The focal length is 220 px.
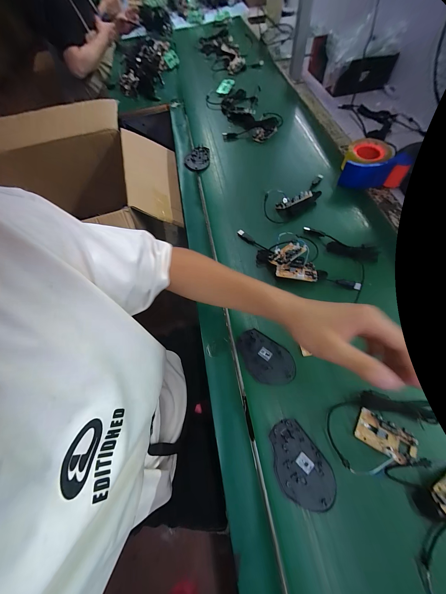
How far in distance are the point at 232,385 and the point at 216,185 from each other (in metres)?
0.540

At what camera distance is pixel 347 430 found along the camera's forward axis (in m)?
0.339

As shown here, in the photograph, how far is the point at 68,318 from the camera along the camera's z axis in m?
0.199

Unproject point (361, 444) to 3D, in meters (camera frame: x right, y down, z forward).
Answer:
(0.207, 0.220, 0.328)

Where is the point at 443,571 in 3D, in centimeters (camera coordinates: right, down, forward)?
(26.8, 33.4, 26.8)

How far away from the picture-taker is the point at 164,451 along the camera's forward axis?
422mm

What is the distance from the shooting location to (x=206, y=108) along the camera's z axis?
0.845 metres

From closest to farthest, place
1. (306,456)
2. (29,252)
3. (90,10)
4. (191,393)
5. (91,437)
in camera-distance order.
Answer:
(29,252), (91,437), (306,456), (191,393), (90,10)

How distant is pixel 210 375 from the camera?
0.392m

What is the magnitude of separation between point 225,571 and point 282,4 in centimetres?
282.3

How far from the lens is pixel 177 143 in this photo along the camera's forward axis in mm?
724

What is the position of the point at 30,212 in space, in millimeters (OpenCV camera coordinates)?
(-167, -73, 192)

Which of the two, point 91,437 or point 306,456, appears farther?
point 306,456

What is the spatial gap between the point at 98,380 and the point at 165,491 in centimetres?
35.1

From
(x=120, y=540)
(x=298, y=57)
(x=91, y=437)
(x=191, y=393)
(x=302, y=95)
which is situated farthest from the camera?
(x=298, y=57)

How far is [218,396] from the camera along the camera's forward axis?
379mm

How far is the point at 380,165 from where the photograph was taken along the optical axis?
0.521 meters

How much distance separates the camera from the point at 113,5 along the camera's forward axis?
4.697 ft

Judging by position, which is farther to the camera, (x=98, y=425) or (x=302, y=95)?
(x=302, y=95)

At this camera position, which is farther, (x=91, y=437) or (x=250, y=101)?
(x=250, y=101)

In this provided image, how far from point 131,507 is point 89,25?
6.330 ft

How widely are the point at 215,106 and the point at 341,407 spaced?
3.383 ft

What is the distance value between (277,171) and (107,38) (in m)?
1.267
